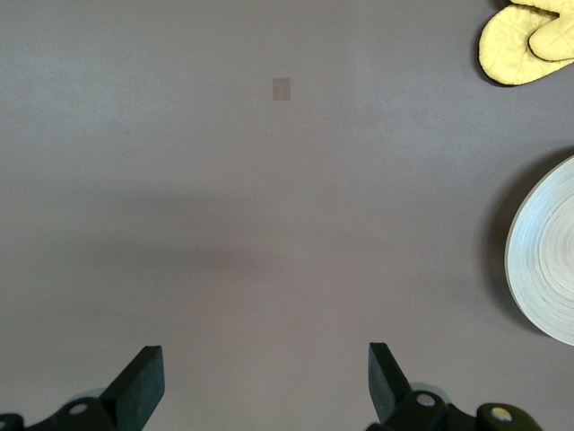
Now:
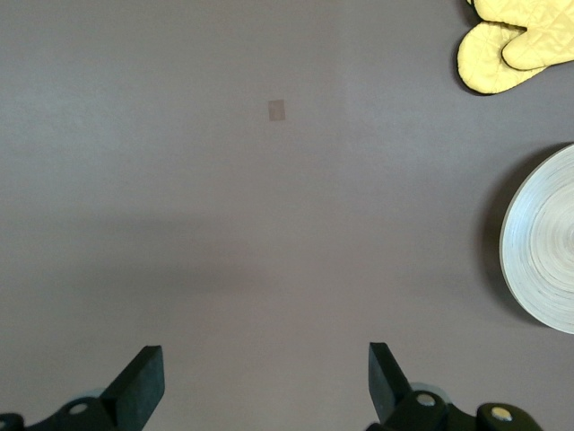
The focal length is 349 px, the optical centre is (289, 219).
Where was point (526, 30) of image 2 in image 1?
[558, 16]
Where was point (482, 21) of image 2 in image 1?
[510, 3]
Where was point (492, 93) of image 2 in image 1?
[514, 85]
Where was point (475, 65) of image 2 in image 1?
[498, 52]
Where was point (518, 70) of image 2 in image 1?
[545, 61]
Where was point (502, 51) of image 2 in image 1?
[529, 39]
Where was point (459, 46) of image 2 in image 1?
[482, 30]
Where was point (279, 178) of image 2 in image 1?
[279, 160]
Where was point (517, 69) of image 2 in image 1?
[543, 59]
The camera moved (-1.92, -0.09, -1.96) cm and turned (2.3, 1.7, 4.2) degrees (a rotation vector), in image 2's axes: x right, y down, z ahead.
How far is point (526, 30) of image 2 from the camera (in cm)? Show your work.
Match in image 1: (558, 16)
Lens distortion: small
With the camera's turn undone = (558, 16) rotated by (-2.3, -1.7, -4.2) degrees = (522, 21)
Disparity in y = 21 − 30 = -9 px, too small to triangulate
Estimated depth ≈ 48.3 cm
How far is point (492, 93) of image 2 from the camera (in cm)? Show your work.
Match in image 1: (514, 85)
Lens distortion: small
With the camera's turn undone = (514, 85) rotated by (-2.3, -1.7, -4.2) degrees = (487, 88)
Disparity in x = 487 − 492 = -5 px, too small to triangulate
Estimated depth ≈ 50.9 cm
